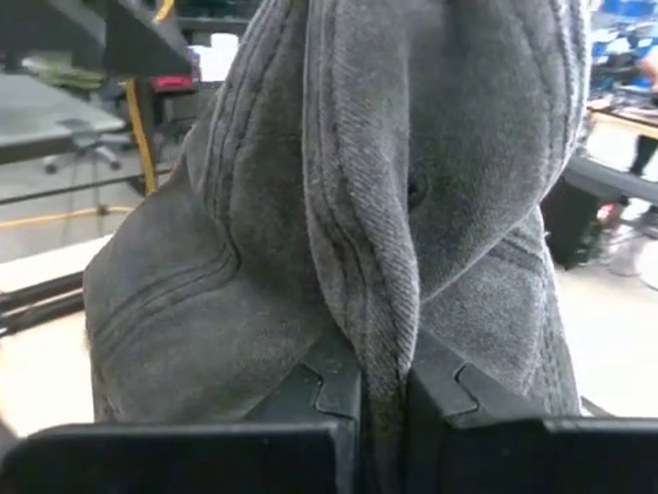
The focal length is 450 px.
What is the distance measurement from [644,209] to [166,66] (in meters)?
3.280

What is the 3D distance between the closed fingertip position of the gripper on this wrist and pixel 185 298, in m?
0.048

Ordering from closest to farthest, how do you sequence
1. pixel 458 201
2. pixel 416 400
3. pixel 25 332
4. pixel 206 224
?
pixel 416 400
pixel 458 201
pixel 206 224
pixel 25 332

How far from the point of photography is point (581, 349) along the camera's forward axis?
6.647ft

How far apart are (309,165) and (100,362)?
0.078 metres

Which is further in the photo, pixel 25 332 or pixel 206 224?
pixel 25 332

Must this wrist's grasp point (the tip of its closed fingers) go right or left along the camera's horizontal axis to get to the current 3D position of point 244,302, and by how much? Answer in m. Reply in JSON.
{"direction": "left", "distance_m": 0.032}

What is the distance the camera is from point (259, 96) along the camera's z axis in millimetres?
100

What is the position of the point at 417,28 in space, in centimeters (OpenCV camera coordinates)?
(1.8, -4.5, 9.1)

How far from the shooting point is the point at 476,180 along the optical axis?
0.093 m

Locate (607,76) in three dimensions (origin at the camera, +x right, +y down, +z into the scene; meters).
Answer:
(1.818, -1.114, 2.851)

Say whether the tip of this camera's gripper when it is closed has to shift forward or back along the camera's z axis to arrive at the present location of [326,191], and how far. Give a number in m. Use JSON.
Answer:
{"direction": "back", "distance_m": 0.026}

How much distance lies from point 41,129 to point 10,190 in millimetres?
2243

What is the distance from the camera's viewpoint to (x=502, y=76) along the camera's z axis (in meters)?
0.089

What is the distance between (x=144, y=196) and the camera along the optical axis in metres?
2.746

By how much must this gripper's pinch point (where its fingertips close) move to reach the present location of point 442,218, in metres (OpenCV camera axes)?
(0.013, -0.025, -0.014)

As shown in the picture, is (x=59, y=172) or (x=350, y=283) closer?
(x=350, y=283)

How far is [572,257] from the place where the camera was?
8.523 ft

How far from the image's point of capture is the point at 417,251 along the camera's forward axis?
0.314 ft

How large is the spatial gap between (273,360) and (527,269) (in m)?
0.065

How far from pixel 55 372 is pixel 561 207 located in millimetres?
2706

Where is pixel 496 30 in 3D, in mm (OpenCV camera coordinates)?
(34, -44, 89)

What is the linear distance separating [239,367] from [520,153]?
7.7 centimetres

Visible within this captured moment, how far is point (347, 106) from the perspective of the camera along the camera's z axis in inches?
3.23

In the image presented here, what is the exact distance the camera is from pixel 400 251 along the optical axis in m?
0.081

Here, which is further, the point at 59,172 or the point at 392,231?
the point at 59,172

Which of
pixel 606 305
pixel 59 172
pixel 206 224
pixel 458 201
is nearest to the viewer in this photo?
pixel 458 201
